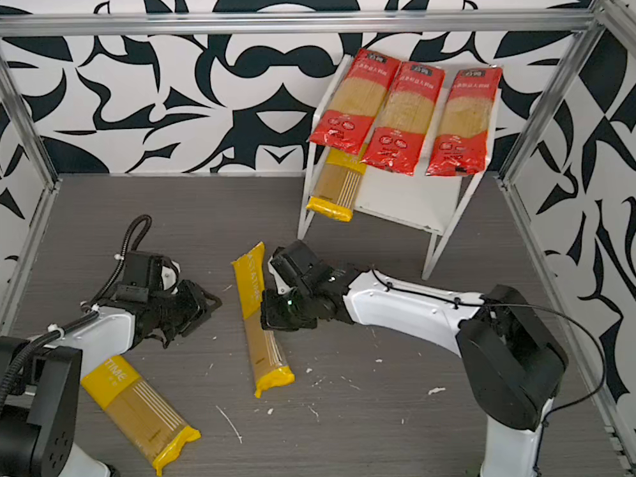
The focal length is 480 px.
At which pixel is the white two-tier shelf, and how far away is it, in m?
(430, 204), 0.964 m
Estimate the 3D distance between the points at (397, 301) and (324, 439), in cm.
37.5
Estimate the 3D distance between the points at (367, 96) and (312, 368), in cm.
51.6
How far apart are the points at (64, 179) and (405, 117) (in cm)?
87.2
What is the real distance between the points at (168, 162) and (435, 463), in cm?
88.8
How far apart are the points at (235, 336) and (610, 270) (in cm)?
73.4
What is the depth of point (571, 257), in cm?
104.9
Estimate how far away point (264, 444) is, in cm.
83.2
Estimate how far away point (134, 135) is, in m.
1.200
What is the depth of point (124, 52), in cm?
102.7
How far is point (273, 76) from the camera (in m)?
1.077
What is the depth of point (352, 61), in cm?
94.3
